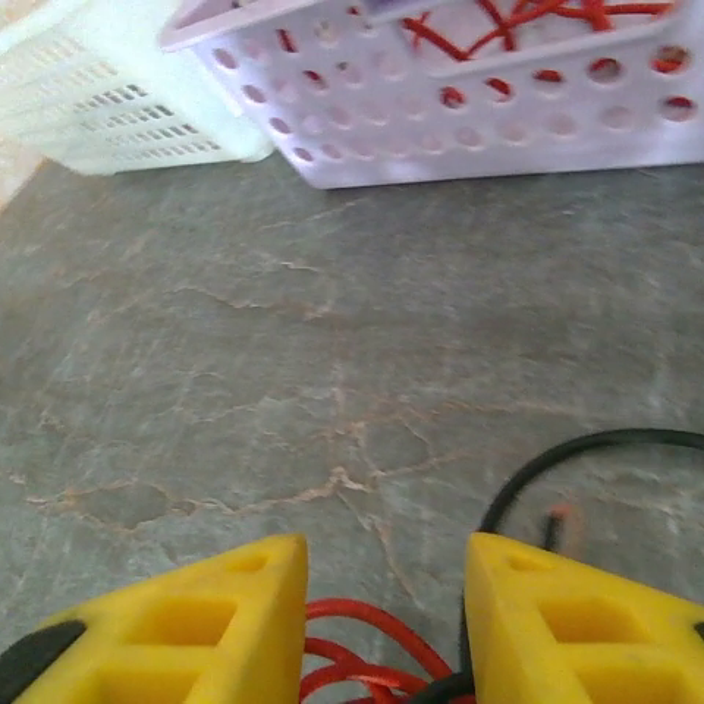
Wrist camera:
- What's the lateral misalignment of the white basket at x=74, y=79 relative to the jaws? Roughly is fine.
- left 13 centimetres
- Along the approach axis only, how far from the fingertips to the white basket at x=74, y=79? Roughly is fine.
- about 20 centimetres
